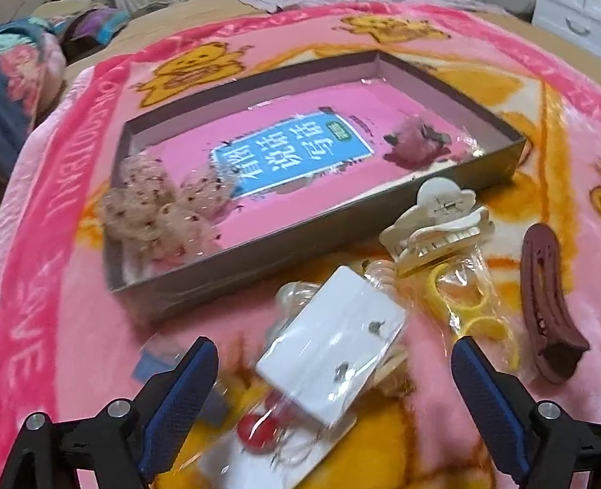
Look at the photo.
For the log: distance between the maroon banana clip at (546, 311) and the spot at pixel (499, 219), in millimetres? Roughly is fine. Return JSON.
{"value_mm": 83}
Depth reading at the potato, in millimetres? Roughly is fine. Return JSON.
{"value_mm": null}
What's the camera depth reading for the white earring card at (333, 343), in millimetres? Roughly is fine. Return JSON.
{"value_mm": 132}
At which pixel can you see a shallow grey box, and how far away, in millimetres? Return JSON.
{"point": [333, 231], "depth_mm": 184}
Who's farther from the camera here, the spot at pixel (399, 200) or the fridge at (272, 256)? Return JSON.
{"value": null}
